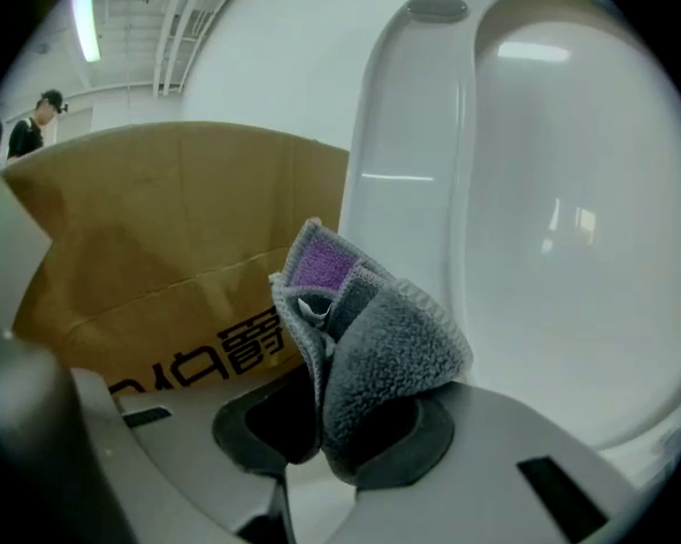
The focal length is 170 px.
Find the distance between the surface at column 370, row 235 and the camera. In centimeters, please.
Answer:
9.6
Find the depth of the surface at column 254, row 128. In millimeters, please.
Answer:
118
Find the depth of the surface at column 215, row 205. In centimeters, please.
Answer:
12.6
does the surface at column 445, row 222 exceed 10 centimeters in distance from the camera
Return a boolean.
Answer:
false
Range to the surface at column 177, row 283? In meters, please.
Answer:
0.117
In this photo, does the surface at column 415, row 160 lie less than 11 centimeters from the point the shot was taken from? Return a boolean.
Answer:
true
